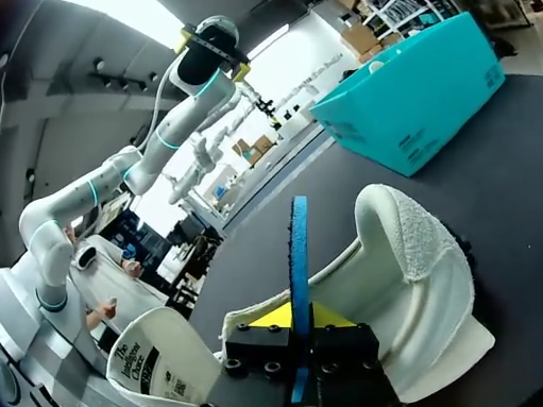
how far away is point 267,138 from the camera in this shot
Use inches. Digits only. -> 165.8
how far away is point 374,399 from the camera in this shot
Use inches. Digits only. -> 1.6
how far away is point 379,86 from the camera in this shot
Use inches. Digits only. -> 8.3
